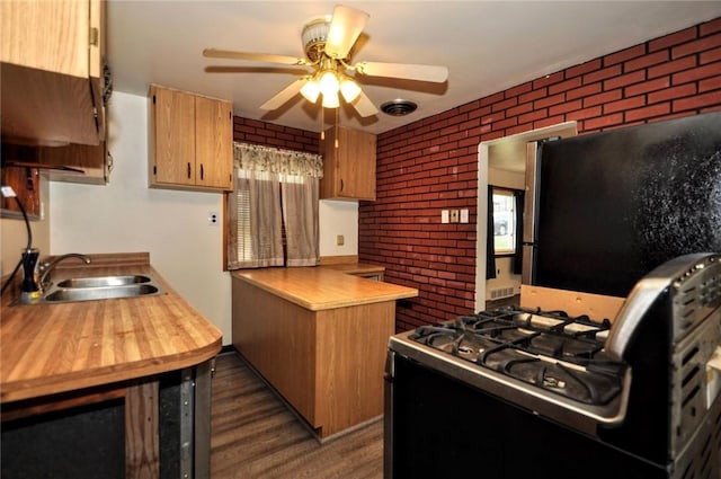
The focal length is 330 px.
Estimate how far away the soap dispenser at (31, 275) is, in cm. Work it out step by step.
Edge pixels: (31, 248), (31, 302)
True size ≈ 24.4 cm
Apparent size = 302 − 248 = 54 px
Distance from the camera = focal length × true size ÷ apparent size = 330 × 24.4 ÷ 54 = 149.1 cm
